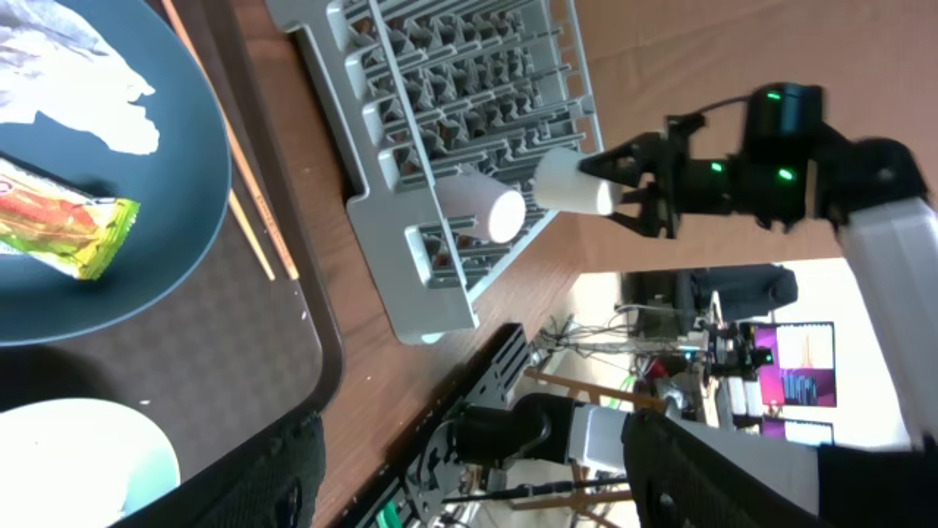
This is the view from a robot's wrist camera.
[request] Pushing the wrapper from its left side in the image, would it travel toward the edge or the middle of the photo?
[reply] the middle
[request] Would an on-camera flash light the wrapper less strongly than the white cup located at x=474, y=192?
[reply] no
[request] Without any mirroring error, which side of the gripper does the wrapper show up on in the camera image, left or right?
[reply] left
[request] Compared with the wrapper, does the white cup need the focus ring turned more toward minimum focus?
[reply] no
